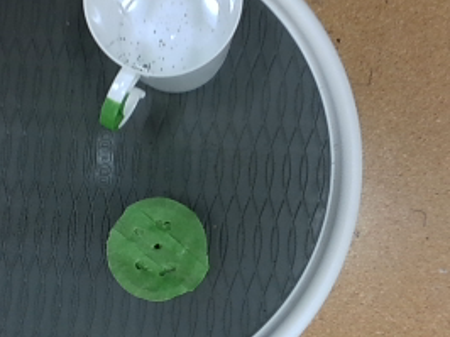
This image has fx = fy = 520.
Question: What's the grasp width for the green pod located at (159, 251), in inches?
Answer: The real-world width of the green pod located at (159, 251) is close to 2.0 inches.

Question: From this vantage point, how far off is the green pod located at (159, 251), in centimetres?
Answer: The distance from the camera to the green pod located at (159, 251) is 27.1 centimetres.

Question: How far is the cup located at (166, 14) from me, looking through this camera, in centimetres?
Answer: Along the camera's viewing axis, the cup located at (166, 14) is 30.4 centimetres out.

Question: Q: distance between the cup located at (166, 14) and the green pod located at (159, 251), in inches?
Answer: distance from the cup located at (166, 14) to the green pod located at (159, 251) is roughly 5.4 inches

